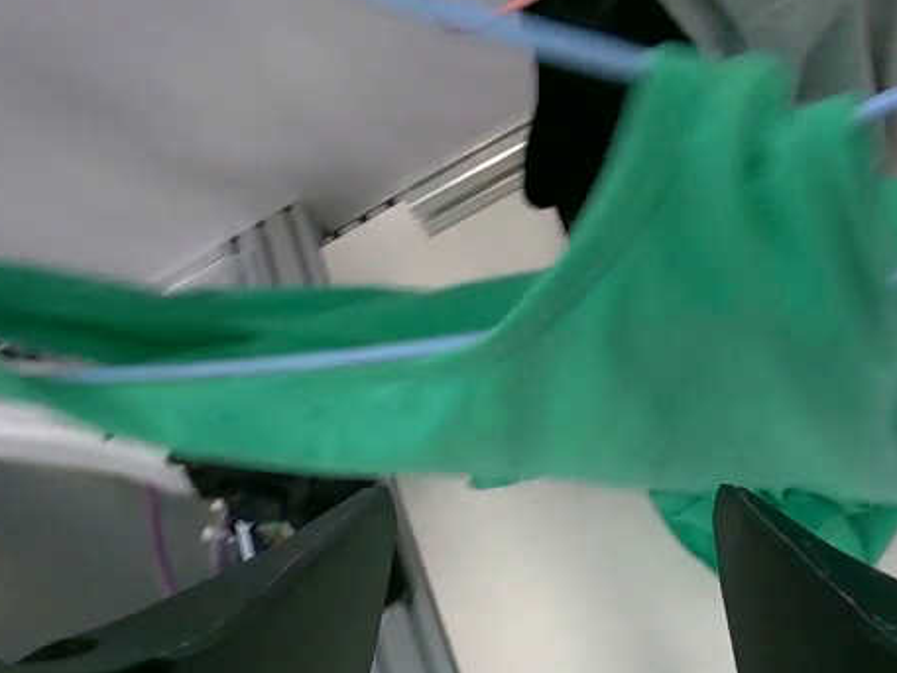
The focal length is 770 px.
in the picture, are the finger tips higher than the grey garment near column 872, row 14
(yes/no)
No.

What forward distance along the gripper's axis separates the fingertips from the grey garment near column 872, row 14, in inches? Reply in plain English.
Along where the gripper points, the separation between its tips and the grey garment near column 872, row 14 is 12.3 in.

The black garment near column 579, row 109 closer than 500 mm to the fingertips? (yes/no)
yes

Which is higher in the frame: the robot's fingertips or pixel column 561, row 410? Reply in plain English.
Pixel column 561, row 410 is higher in the frame.

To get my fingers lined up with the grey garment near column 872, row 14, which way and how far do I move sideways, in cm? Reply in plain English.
For the fingers to line up with the grey garment near column 872, row 14, the hand should shift 15.7 cm right.

